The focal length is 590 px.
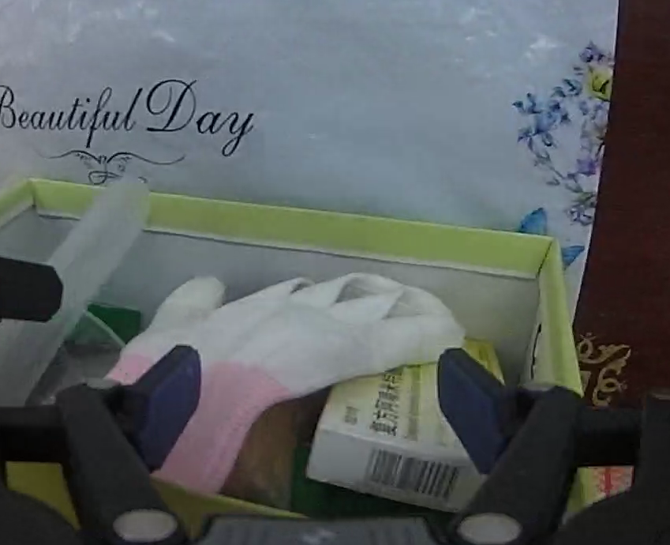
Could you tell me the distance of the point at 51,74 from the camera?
0.263 m

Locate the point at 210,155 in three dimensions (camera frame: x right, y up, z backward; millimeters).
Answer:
(-58, 54, -264)

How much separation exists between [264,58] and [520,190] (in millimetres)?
122

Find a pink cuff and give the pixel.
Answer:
(220, 417)

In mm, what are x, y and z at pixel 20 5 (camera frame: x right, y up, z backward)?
(-164, 135, -249)

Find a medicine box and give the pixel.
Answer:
[394, 438]

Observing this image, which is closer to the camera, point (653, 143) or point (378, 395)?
point (378, 395)

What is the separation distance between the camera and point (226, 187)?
0.886 feet

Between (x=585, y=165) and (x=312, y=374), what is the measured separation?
141mm

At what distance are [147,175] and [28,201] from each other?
0.077 m

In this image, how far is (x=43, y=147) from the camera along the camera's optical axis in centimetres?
28.5

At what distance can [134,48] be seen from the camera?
0.247 m

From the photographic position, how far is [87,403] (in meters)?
0.088

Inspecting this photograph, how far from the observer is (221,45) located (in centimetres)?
23.8

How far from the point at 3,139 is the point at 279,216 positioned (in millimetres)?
174

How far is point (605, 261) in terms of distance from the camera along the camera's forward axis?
243 millimetres

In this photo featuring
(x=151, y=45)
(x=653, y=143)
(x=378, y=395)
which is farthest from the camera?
(x=151, y=45)

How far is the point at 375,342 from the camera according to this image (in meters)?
0.203

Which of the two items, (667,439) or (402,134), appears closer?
(667,439)

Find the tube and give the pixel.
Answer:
[95,257]
